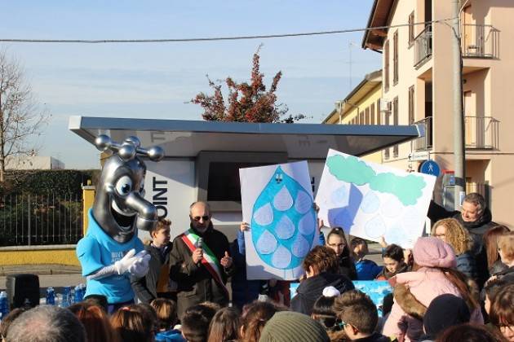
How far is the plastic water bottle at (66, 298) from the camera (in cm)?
676.6
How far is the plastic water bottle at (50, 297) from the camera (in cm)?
632.8
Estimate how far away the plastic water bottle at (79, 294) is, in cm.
658.6
